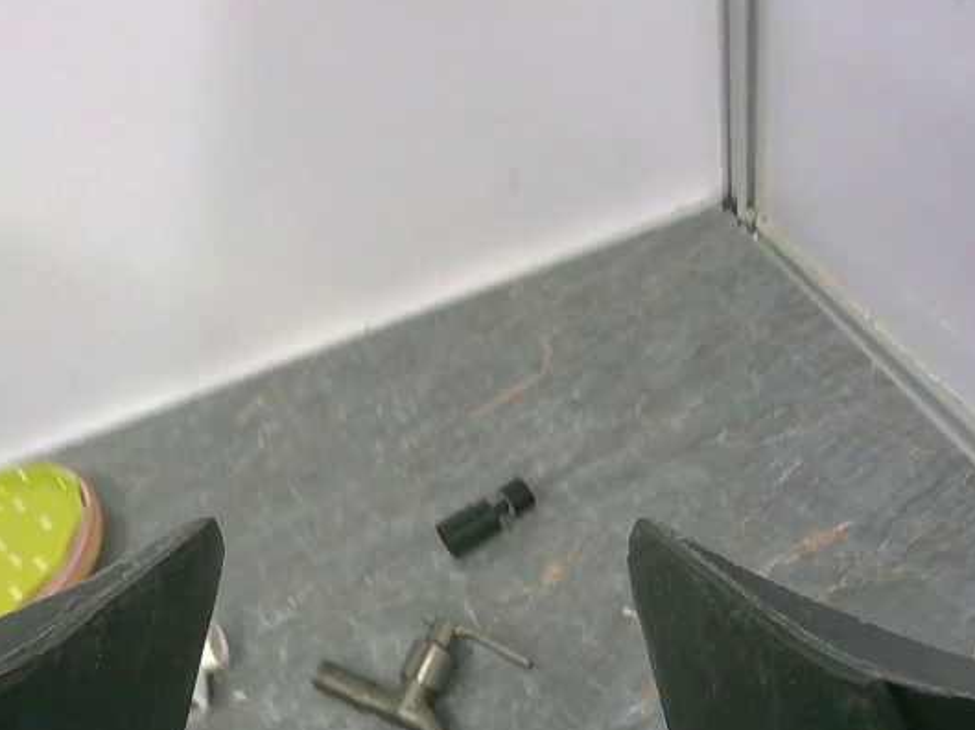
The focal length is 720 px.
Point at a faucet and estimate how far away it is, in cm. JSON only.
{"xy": [428, 668], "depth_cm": 43.2}
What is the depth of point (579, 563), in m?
0.479
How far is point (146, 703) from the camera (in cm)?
11.2
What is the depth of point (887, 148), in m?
0.488
